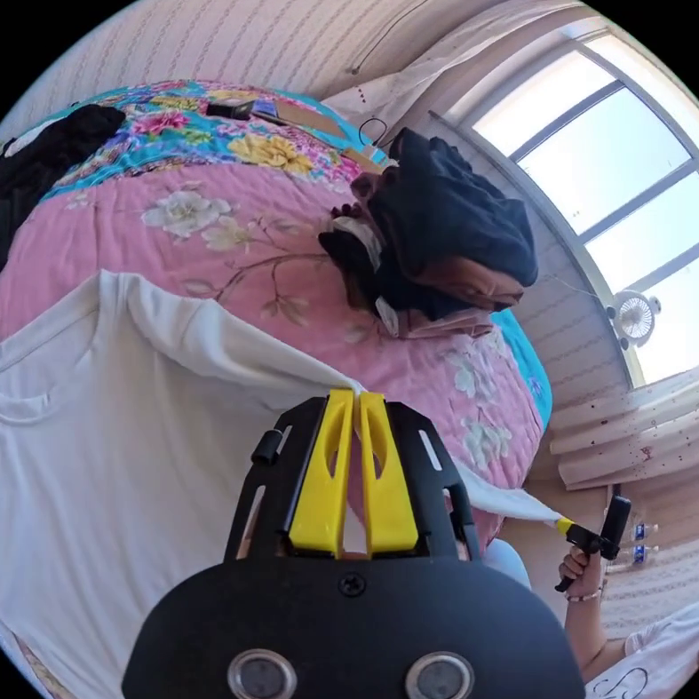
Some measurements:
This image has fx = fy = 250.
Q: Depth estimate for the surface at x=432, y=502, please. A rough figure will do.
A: Maybe 0.06m.
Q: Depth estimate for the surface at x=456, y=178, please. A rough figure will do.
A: Maybe 0.34m.
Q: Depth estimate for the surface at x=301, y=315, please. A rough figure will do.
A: Maybe 0.37m.
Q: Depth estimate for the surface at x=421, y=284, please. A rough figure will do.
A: Maybe 0.39m.
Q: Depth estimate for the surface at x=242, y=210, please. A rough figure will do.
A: Maybe 0.41m.
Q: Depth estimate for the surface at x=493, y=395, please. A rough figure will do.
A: Maybe 0.54m.
